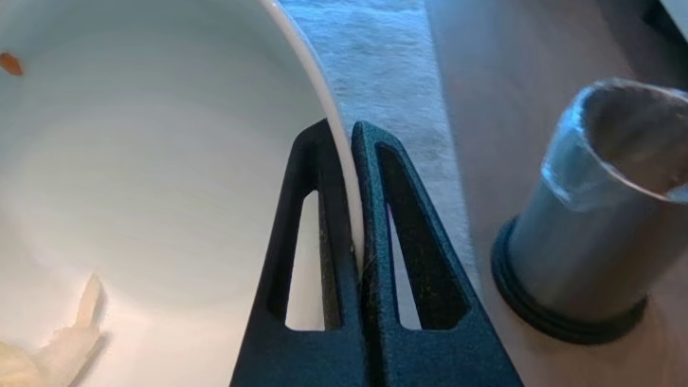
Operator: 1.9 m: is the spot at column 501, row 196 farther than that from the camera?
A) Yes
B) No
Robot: B
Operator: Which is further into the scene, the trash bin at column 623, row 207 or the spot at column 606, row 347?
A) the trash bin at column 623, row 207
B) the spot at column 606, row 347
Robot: B
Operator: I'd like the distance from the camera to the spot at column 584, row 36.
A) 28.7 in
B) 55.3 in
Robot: B
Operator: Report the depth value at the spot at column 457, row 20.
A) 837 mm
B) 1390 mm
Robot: B
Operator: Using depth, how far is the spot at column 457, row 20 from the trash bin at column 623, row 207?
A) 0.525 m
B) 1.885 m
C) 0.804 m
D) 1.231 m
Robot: C
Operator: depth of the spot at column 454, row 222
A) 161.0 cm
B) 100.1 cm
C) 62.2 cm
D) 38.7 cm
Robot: B
